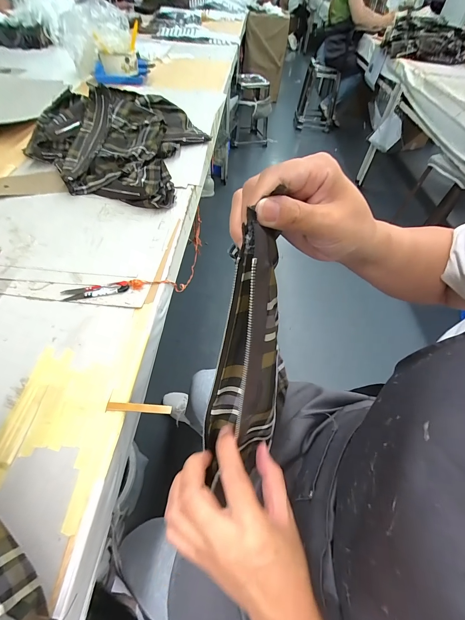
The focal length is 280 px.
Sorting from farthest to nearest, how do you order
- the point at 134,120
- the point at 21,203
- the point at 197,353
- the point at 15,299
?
the point at 197,353
the point at 134,120
the point at 21,203
the point at 15,299

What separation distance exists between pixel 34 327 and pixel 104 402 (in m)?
0.172

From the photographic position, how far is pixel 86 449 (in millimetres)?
314

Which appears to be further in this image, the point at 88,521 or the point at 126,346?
the point at 126,346

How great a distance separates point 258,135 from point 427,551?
270.7 cm

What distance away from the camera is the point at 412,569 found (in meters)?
0.160

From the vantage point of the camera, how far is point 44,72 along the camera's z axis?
128.0 centimetres

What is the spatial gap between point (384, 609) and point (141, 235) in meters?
0.563

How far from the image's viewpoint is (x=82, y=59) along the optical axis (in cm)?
101.8

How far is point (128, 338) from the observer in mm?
402

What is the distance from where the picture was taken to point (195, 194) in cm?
67.5

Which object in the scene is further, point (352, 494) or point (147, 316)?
point (147, 316)

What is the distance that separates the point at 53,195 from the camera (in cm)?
60.9

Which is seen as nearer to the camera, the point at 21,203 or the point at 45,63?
the point at 21,203

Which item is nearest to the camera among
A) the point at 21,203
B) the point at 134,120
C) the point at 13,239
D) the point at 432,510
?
the point at 432,510

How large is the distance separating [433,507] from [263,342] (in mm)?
144

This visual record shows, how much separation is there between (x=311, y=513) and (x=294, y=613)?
145mm

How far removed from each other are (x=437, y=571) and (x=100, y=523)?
279 mm

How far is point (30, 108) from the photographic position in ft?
3.383

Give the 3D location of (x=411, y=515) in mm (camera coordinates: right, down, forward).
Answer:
(113, 130, 176)

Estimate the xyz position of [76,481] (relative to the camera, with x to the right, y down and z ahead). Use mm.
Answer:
(-165, 182, 295)

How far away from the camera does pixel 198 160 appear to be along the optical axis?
0.781 metres

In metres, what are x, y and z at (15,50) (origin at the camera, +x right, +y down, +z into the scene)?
(-0.956, -1.145, 1.228)
